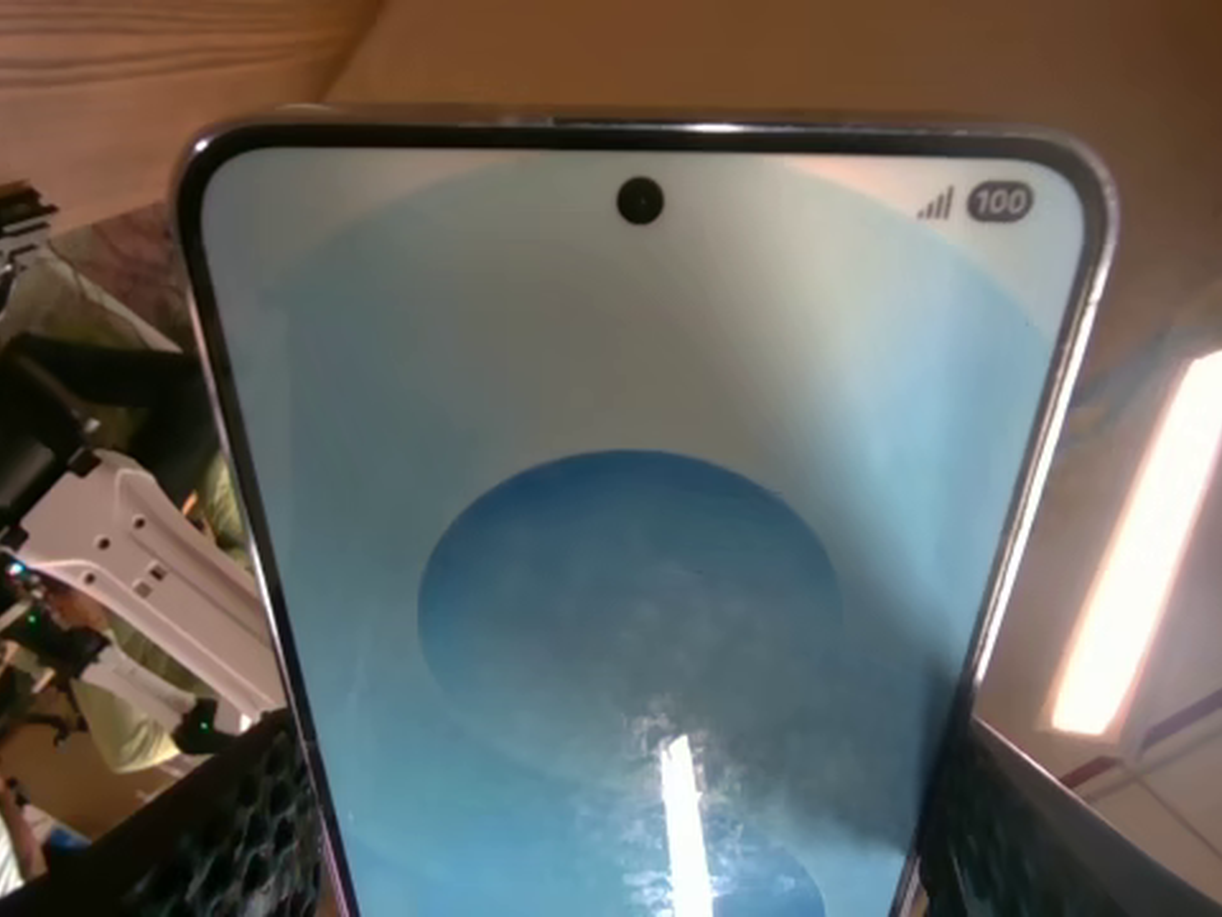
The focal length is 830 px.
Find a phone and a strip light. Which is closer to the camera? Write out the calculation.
Phone: at (640, 368), depth ≈ 7.1 cm
Strip light: at (1126, 599), depth ≈ 182.7 cm
Depths: 7.1 < 182.7
Answer: phone
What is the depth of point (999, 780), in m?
0.078
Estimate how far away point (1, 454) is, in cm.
40.9
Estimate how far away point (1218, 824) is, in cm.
199.2
